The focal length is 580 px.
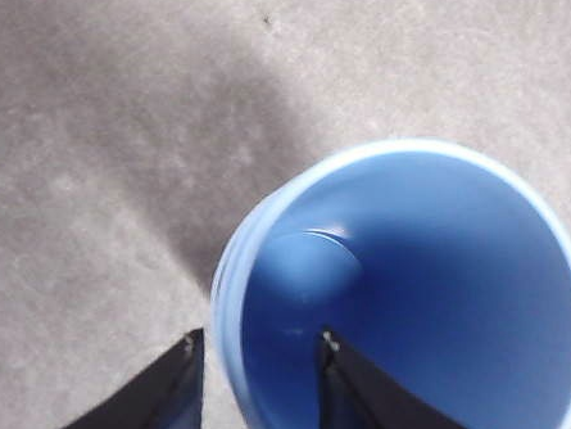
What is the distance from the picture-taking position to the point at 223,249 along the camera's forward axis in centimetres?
26.8

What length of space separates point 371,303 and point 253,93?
114 mm

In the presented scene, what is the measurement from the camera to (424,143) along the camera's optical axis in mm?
129

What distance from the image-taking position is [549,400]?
13.7 cm

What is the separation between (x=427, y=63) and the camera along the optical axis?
0.296 metres

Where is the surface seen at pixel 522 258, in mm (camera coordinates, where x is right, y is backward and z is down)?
(59, -149, 11)

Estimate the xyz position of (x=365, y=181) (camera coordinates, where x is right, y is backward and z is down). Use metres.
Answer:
(0.023, -0.172, -0.010)

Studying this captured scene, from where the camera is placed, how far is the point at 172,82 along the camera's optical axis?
27.1cm

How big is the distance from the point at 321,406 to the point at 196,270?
5.88 inches

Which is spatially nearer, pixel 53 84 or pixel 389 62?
pixel 53 84

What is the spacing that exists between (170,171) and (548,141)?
0.191 m

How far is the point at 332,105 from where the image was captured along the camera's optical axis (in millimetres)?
284

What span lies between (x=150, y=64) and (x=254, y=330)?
0.131 m

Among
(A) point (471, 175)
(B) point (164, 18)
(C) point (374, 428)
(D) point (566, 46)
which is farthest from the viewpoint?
(D) point (566, 46)

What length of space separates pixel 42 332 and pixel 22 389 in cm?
2.6

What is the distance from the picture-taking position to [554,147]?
0.305 metres

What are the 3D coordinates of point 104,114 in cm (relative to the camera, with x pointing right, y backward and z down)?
(-8.2, -26.3, -4.5)

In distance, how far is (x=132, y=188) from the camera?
0.861 ft

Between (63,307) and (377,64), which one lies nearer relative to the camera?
(63,307)

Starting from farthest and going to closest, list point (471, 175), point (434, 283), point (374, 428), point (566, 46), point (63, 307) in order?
point (566, 46) > point (63, 307) > point (434, 283) > point (471, 175) > point (374, 428)

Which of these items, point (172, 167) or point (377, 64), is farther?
point (377, 64)

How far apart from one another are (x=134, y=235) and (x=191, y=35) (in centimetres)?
9.8

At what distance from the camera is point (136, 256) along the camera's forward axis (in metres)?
0.260
